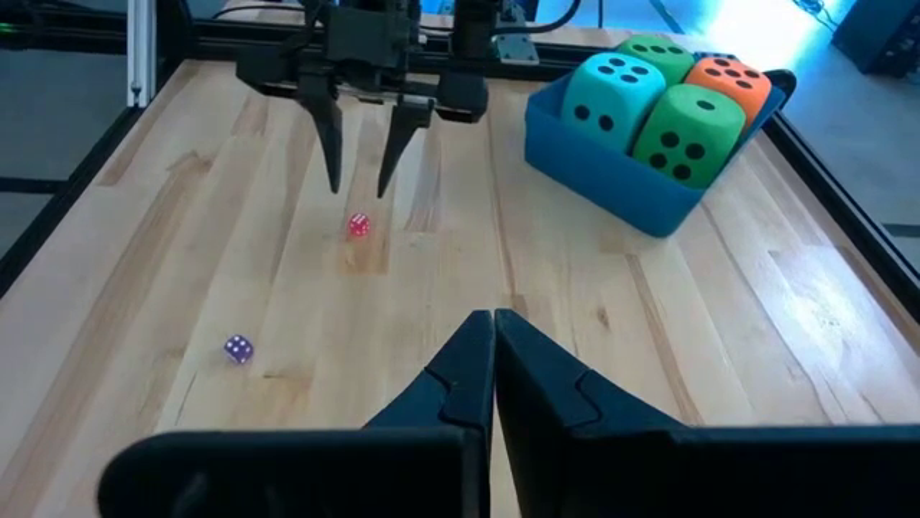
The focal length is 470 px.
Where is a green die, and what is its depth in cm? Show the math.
Position in the image: (692, 130)
Opposite edges: (652, 113), (730, 153)
Size in pixels = sqrt((730 - 652)**2 + (153 - 113)**2) = 88 px
Actual size ~ 7.9 cm
Depth = focal length * actual size / size in pixels = 470 * 7.9 / 88 = 42.2 cm
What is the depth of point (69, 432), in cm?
27.7
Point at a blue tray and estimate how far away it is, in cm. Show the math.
Position in the image: (618, 182)
Opposite edges: (529, 102), (676, 228)
Size in pixels = sqrt((676 - 529)**2 + (228 - 102)**2) = 194 px
Actual size ~ 17.9 cm
Depth = focal length * actual size / size in pixels = 470 * 17.9 / 194 = 43.4 cm
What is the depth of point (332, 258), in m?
0.385
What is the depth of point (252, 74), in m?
0.339
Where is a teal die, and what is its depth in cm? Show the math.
Position in the image: (614, 88)
Opposite edges: (574, 74), (645, 116)
Size in pixels = sqrt((645 - 574)**2 + (116 - 74)**2) = 82 px
Actual size ~ 8.0 cm
Depth = focal length * actual size / size in pixels = 470 * 8.0 / 82 = 45.9 cm
